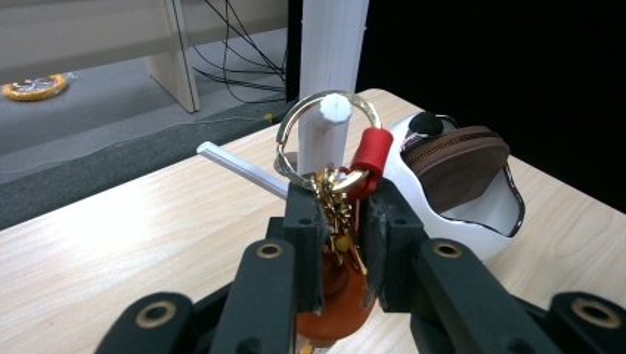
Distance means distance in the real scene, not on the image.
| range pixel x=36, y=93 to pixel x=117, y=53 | 2.2 ft |
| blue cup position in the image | No blue cup in view |
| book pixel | Not in view |
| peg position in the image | x=334, y=108 |
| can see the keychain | True |
